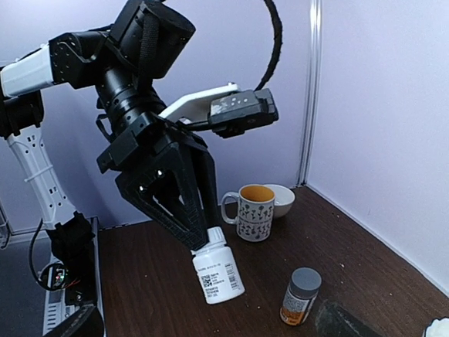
If a sonar at the camera pinged, whose echo would come back first, the lid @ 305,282 or the small white bottle @ 214,264?
(a) the lid
(b) the small white bottle
=> (b) the small white bottle
Which of the lid or the small white bottle @ 214,264 would come nearer the other if slid leftward in the camera's view?
(a) the small white bottle
(b) the lid
=> (b) the lid
To widen the gap between the small white bottle @ 214,264 and the lid by moving only the lid, should it be shoved right or left in the image?
(a) right
(b) left
=> (a) right
If a fog effect that thickens with distance were added to this image, which of the small white bottle @ 214,264 or the lid would look more washed out?
(a) the small white bottle
(b) the lid
=> (b) the lid
